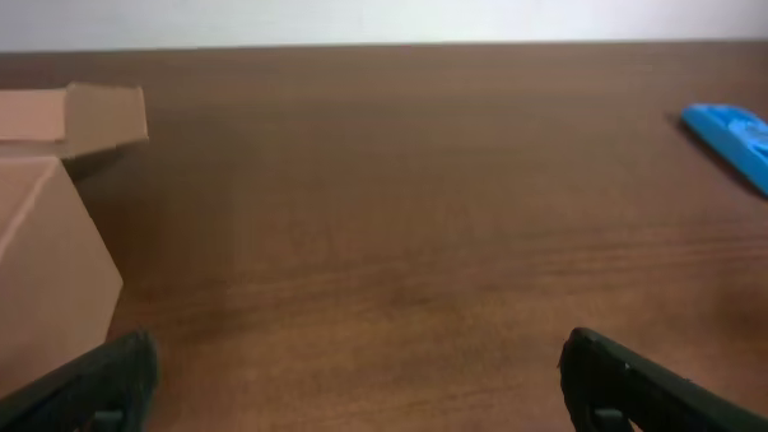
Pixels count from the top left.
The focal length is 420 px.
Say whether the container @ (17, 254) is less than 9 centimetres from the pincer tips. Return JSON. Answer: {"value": false}
